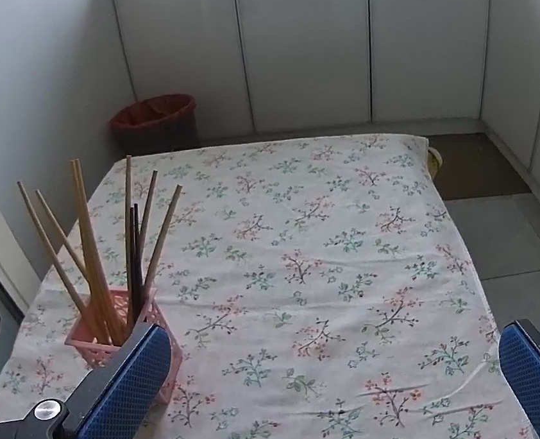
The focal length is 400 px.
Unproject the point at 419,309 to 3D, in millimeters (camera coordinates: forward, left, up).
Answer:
(406, -162, -100)

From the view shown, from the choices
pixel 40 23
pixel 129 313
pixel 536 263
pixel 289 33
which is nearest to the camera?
pixel 129 313

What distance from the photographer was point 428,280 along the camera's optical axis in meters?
0.433

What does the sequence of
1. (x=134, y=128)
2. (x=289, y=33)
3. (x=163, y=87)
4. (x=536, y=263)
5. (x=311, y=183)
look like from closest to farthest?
(x=311, y=183)
(x=536, y=263)
(x=134, y=128)
(x=289, y=33)
(x=163, y=87)

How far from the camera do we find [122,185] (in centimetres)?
71.5

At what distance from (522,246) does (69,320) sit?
0.972m

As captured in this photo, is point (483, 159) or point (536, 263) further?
point (483, 159)

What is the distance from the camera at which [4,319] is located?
0.510m

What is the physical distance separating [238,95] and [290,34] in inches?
10.22

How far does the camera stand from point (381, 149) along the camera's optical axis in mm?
680

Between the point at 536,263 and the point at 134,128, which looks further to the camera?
the point at 134,128

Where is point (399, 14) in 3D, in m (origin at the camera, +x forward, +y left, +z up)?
(1.041, -0.374, 0.629)

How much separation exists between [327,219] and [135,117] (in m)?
0.867

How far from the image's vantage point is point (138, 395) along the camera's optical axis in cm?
9.6

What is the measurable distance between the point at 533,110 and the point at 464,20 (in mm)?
394

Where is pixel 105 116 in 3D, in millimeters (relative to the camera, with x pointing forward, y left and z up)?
(1068, 494, 294)

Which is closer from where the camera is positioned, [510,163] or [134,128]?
[134,128]

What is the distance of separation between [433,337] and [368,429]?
0.123 metres

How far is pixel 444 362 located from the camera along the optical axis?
1.131 ft

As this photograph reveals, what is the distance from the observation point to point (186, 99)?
3.754 feet

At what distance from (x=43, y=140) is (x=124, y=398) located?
870mm

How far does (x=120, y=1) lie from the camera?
3.472 feet

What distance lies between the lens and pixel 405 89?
119.5cm
